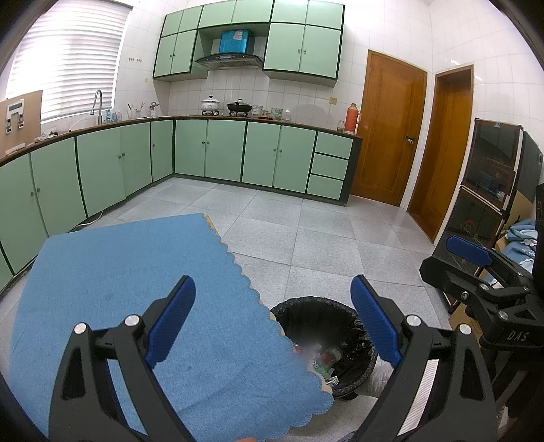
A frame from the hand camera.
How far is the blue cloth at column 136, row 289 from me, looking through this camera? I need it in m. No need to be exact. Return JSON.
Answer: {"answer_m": 0.3}
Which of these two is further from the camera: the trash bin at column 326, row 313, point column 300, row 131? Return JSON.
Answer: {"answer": "point column 300, row 131"}
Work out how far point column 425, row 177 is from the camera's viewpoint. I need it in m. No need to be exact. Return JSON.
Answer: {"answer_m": 2.2}
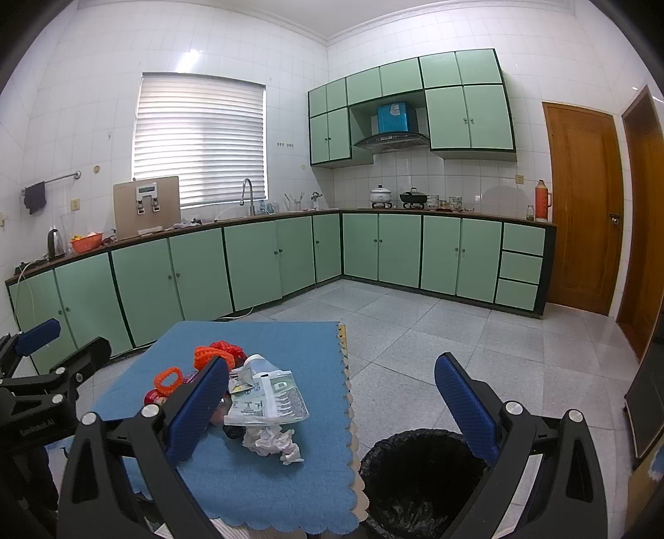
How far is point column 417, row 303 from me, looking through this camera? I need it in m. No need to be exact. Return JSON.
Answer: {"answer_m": 2.1}
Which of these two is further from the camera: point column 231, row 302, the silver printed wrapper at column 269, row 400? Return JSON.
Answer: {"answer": "point column 231, row 302"}
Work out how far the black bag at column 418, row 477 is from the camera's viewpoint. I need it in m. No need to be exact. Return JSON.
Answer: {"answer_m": 0.5}
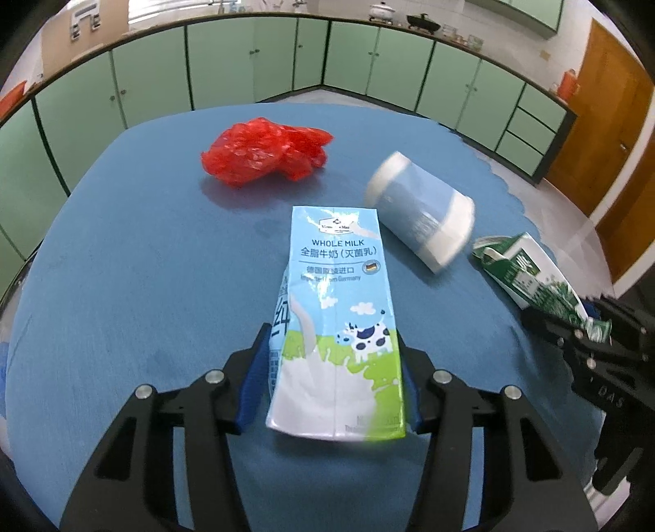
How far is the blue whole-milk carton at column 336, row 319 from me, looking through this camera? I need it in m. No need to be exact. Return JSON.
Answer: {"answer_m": 0.1}
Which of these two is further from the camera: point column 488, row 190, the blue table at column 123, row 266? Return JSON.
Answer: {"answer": "point column 488, row 190"}
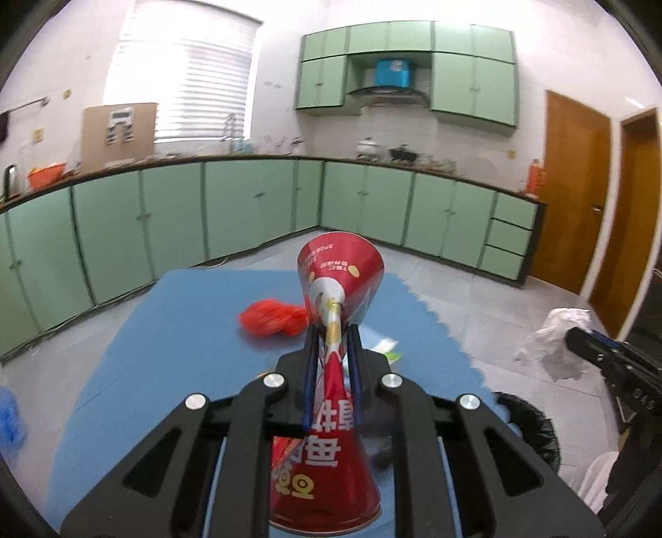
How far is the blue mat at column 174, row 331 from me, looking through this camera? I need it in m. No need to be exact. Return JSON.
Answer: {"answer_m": 0.3}
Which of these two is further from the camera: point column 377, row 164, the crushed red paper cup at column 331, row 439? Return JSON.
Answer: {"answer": "point column 377, row 164"}
